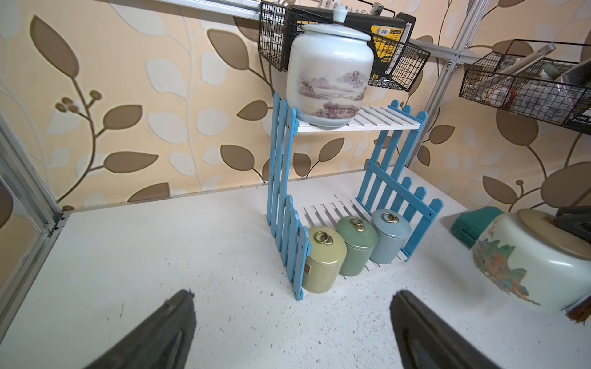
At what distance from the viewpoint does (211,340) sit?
0.316 meters

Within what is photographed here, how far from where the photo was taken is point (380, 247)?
429 mm

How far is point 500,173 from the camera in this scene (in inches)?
26.94

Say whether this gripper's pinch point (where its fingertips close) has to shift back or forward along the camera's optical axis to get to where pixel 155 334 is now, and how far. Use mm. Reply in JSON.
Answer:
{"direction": "back", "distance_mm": 25}

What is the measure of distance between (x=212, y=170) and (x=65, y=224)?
32.6cm

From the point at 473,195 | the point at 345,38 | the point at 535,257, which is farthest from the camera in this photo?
the point at 473,195

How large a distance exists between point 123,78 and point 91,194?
278 millimetres

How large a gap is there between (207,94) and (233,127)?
0.096 meters

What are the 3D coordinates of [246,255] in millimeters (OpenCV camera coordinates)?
(-104, 145, 441)

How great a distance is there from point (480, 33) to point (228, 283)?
1.023 meters

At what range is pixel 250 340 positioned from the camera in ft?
1.060

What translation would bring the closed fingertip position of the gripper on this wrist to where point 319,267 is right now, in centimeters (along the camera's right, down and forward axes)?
(4.0, 7.7, 24.1)

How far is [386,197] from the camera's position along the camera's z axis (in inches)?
20.77

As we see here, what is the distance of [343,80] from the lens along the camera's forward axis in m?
0.272

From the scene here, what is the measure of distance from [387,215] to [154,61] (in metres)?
0.564

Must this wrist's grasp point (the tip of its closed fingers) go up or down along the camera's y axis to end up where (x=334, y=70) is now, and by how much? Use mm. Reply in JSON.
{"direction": "up", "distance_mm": 187}

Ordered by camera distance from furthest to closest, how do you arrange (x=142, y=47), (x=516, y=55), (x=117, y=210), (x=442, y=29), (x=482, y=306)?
(x=442, y=29), (x=516, y=55), (x=117, y=210), (x=482, y=306), (x=142, y=47)

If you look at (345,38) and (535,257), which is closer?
(345,38)

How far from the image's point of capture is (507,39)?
624mm

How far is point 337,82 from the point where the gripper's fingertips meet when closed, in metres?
0.255

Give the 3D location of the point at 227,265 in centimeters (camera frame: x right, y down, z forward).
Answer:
(-13.7, 15.6, 41.8)

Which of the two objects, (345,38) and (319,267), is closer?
(345,38)

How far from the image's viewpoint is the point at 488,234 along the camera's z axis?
35.5 cm

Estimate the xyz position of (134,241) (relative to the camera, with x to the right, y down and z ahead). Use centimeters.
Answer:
(-33.7, 11.3, 43.1)

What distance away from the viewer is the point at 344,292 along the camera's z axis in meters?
0.408

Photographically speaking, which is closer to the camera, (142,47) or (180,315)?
(180,315)

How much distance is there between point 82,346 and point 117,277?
10.0 centimetres
